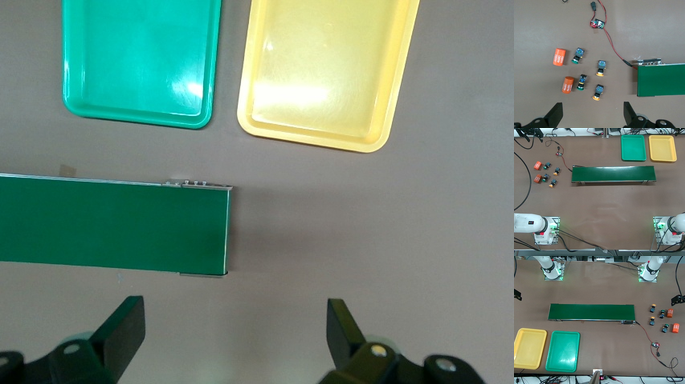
From the viewpoint of this photo, the yellow tray at column 329, row 72 is 54.1 cm away.
The 3D distance between the yellow tray at column 329, row 72 and point column 449, row 95 comes to 21.9 cm.
The distance between the lens and point column 383, row 323 is 63.1 cm.
Checking point column 47, row 245 against point column 350, row 305, the farther from the camera turns out to be point column 350, row 305.
Depth comparison of point column 385, row 319 and point column 129, row 232: the farther is point column 385, row 319.
